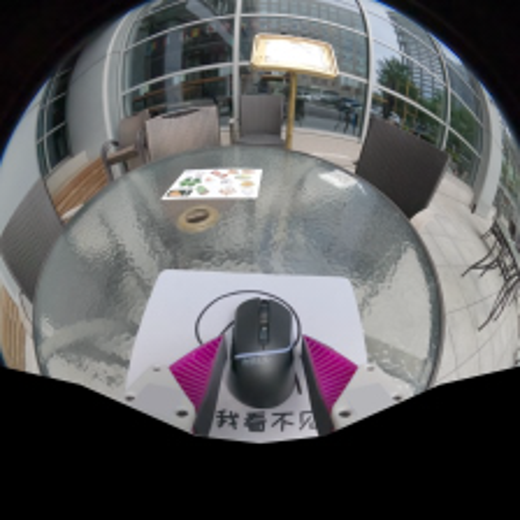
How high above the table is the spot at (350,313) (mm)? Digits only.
0
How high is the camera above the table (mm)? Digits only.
214
